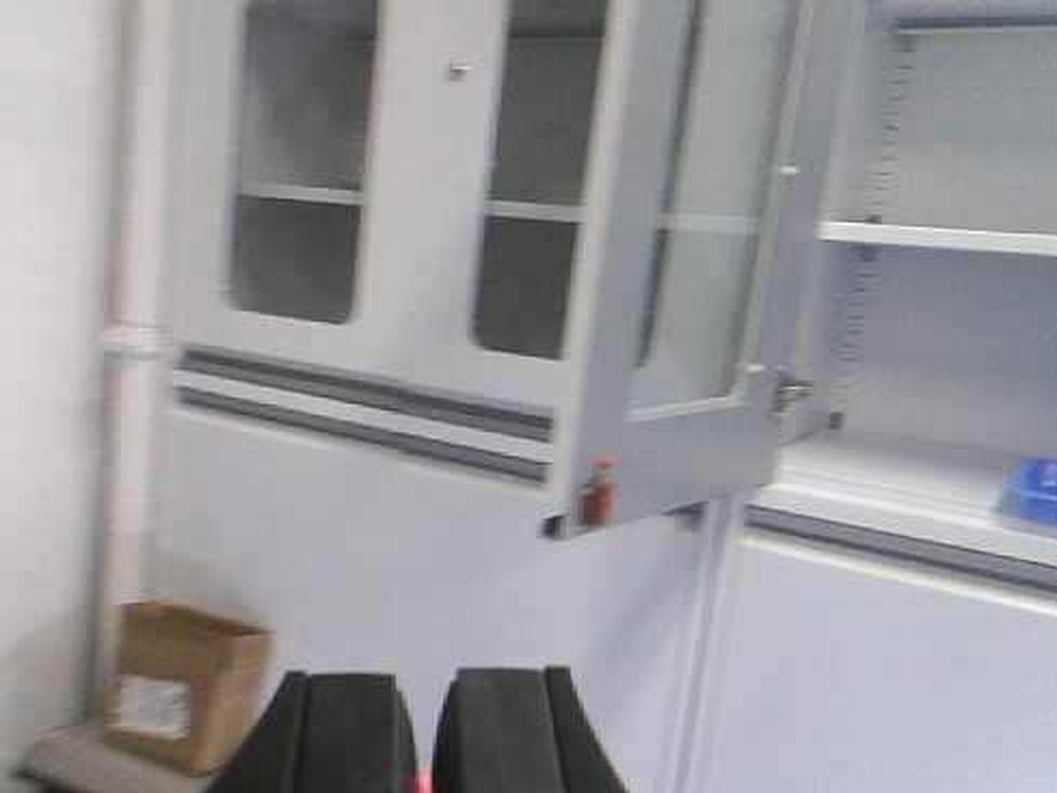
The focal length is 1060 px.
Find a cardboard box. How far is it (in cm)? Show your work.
Location: (182, 703)
Endpoints: (171, 766), (200, 611)
Apparent size = sqrt((200 - 171)**2 + (766 - 611)**2) = 158 px
Actual size ~ 23.2 cm
Depth = focal length * actual size / apparent size = 1060 * 23.2 / 158 = 155.6 cm
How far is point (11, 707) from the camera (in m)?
1.77
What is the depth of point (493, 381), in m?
1.33
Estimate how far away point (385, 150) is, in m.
1.39
